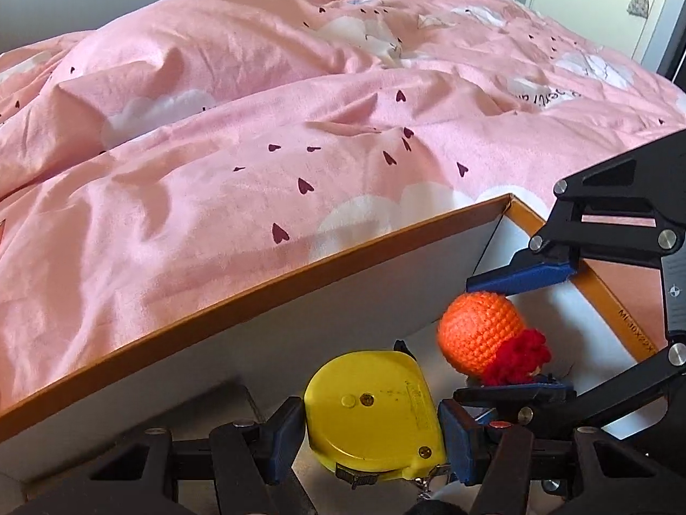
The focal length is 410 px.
**What's the camera depth reading for the yellow tape measure at (374, 414), in inches? A rough figure will do.**
6 in.

**What's the camera depth reading for the ball at (476, 333), in inches? A rough figure will do.**
7 in.

**What's the camera depth reading for the orange-rimmed cardboard box at (211, 311), in inches? A rough figure will do.**
5 in.

**What's the camera depth reading for the rumpled pink duvet at (211, 138), in inches? A rough figure will do.**
14 in.

**What's the minimum gripper opening that fits around the yellow tape measure at (374, 414), in inches? A rough figure will do.**
2 in.

